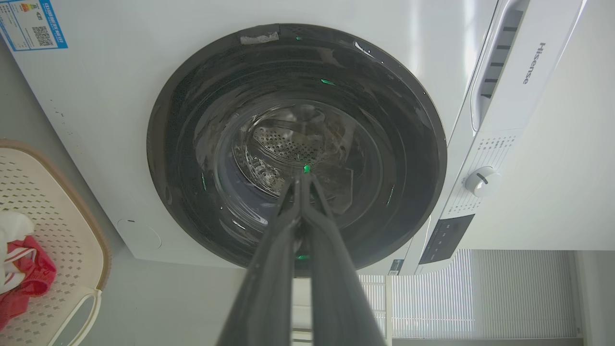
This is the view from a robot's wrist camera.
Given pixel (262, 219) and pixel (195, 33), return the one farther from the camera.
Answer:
pixel (262, 219)
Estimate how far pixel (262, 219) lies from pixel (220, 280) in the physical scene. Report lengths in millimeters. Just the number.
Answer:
941
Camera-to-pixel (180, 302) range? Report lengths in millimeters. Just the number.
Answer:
888
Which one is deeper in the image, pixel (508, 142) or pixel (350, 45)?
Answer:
pixel (508, 142)
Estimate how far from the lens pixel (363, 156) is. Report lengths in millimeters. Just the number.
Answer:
431
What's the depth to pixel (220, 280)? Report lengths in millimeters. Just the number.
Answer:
1235
